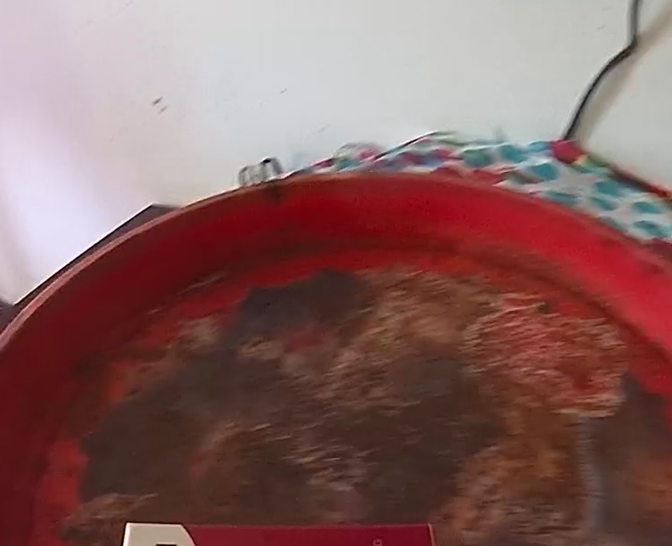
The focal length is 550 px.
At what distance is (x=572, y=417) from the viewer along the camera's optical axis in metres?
0.20

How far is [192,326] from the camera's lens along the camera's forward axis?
0.804 feet

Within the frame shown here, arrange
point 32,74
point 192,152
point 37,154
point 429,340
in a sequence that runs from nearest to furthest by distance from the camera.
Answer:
point 429,340 → point 192,152 → point 32,74 → point 37,154

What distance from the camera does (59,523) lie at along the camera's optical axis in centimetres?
15.8

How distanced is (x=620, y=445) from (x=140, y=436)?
0.617 feet

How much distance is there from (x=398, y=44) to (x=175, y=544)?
0.45 metres

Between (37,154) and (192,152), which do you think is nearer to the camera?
(192,152)

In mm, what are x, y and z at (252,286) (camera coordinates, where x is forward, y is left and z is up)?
(270, 41, -6)

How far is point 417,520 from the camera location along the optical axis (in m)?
0.16

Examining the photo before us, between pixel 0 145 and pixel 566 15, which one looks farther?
pixel 0 145

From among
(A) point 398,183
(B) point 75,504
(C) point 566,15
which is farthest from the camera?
(C) point 566,15

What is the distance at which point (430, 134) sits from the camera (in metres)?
0.46

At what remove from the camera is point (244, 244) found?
278 mm

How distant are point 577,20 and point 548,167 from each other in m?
0.12

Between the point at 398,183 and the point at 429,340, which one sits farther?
the point at 398,183

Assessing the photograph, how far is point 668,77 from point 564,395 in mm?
296

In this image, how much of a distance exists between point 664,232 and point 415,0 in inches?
10.30

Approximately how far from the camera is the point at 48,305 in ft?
0.68

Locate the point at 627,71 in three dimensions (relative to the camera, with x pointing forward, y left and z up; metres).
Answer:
(0.363, -0.223, 0.169)

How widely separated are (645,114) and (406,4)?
0.21 metres

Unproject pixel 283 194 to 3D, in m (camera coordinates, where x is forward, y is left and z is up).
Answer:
(0.281, 0.026, 0.041)

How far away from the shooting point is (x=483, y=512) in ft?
0.54

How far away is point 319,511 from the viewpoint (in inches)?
6.53
